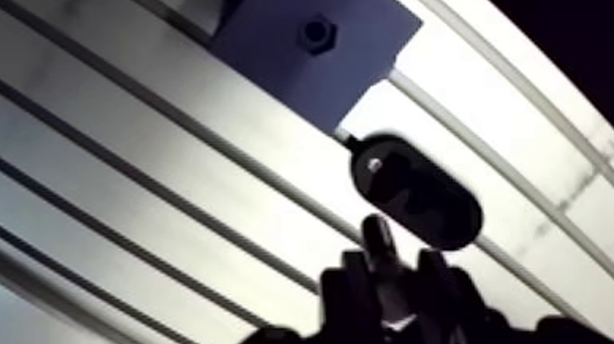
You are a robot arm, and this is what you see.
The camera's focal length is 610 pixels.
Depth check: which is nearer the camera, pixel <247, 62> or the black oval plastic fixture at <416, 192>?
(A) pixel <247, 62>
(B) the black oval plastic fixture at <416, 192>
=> A
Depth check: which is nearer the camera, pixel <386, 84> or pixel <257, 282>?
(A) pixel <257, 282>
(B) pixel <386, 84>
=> B
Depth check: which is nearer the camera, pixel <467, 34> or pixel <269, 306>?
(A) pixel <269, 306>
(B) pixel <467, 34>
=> B
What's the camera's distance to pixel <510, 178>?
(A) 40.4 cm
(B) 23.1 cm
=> A
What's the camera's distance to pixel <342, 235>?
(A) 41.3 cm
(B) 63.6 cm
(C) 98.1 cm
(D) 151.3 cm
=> A
